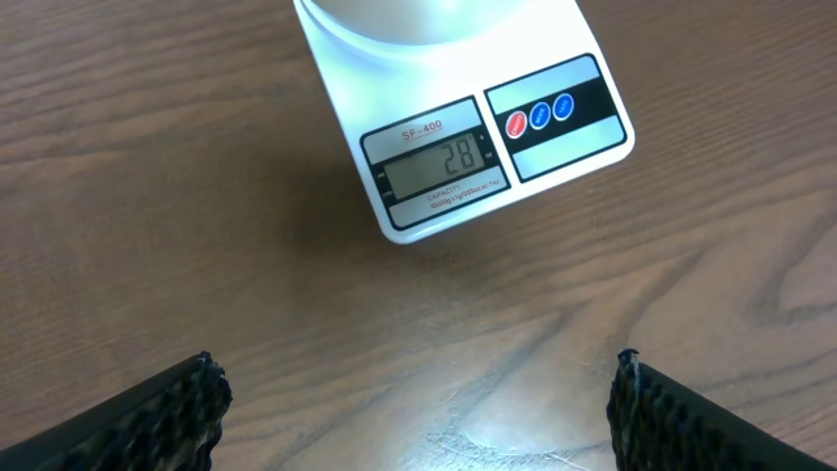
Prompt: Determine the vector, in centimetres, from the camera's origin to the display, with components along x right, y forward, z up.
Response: [1.6, 22.8, 4.0]

